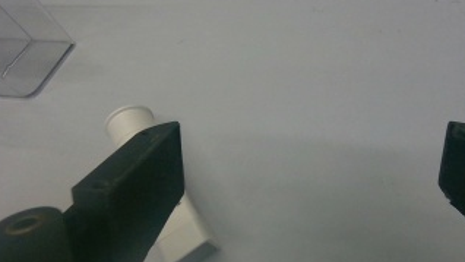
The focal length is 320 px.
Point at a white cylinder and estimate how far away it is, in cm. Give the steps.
Location: (132, 119)
Endpoints: (108, 134), (147, 109)
Span in pixels = sqrt((147 - 108)^2 + (134 - 109)^2) = 46 px
Actual span ≈ 2.3 cm
Depth = focal length * actual span / span in pixels = 320 * 2.3 / 46 = 16.0 cm
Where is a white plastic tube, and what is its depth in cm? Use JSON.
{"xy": [186, 243], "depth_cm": 13.5}
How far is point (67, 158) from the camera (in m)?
0.19
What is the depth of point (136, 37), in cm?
24.6
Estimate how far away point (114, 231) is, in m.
0.06
